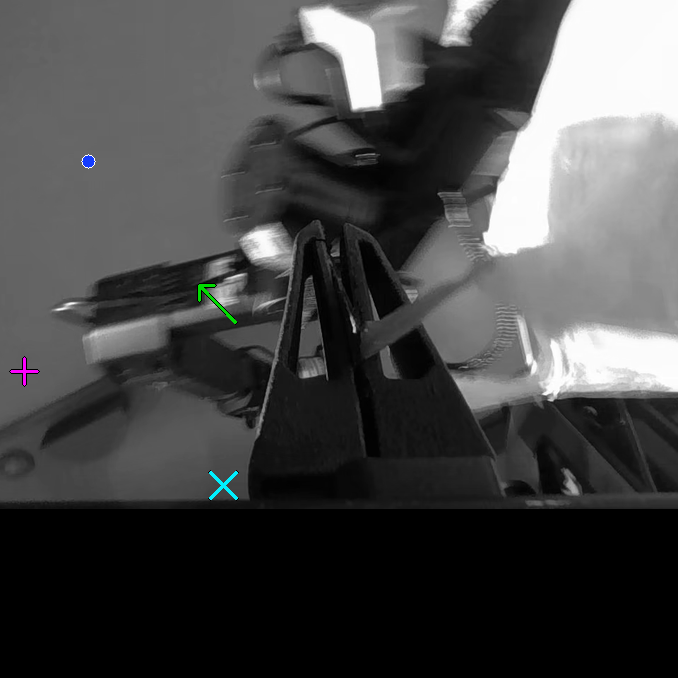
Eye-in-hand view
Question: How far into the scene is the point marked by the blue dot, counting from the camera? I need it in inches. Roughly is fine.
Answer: 27

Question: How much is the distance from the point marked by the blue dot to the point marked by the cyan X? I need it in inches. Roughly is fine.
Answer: 29

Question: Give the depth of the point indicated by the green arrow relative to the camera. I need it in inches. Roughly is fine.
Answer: 12

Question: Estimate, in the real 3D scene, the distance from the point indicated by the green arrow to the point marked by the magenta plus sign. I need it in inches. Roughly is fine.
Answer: 25

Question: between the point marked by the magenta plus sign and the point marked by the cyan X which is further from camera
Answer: point marked by the cyan X

